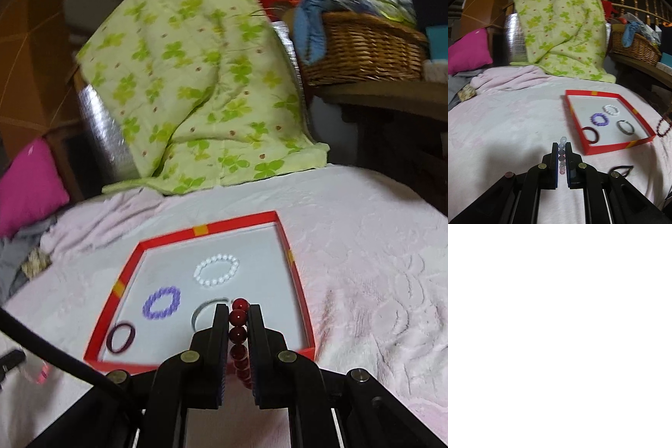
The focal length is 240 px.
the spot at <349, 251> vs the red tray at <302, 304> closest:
the red tray at <302, 304>
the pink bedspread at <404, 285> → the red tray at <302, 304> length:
0.144 m
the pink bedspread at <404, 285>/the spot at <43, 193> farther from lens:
the spot at <43, 193>
